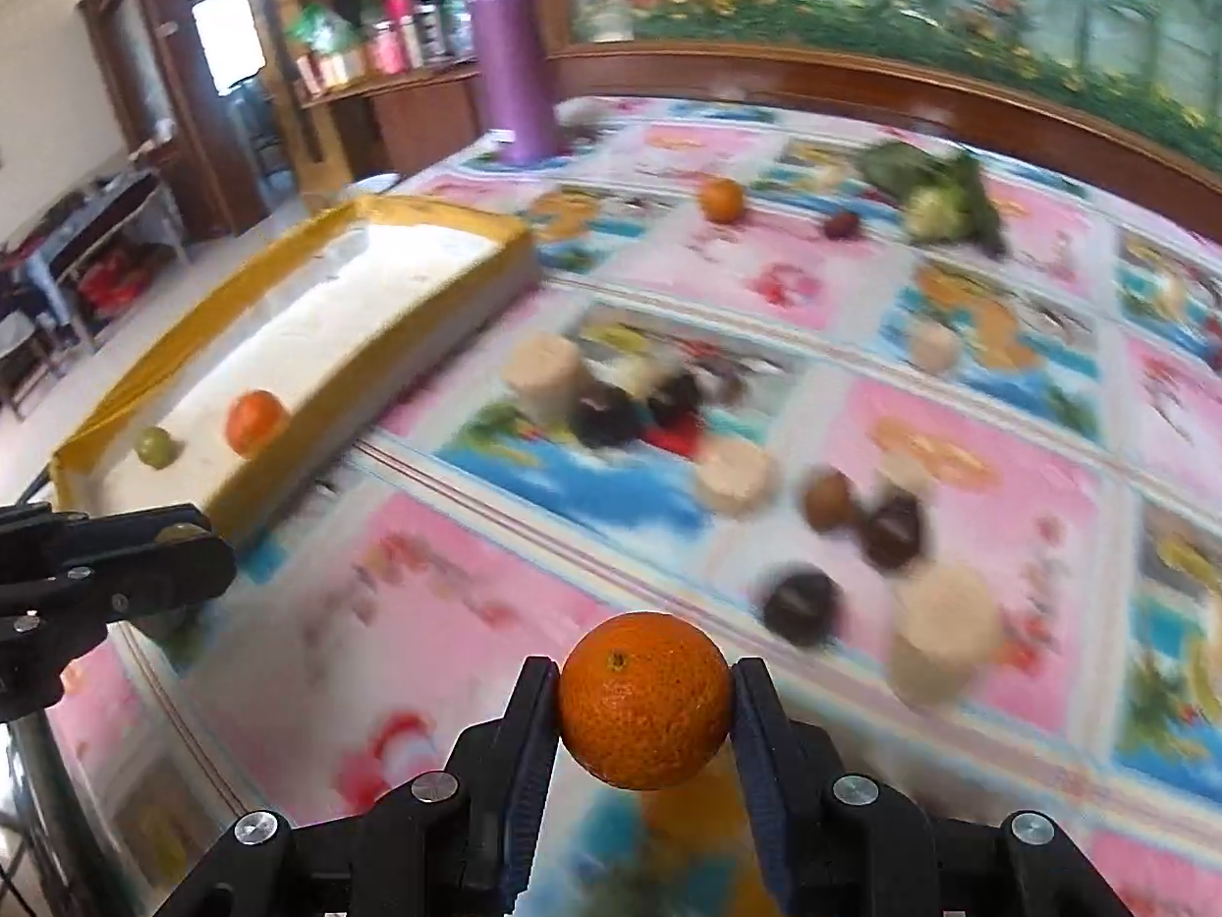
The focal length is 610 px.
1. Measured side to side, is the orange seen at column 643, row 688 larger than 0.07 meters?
Nope.
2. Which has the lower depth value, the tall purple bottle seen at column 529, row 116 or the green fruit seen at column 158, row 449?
green fruit
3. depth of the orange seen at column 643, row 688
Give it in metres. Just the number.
0.103
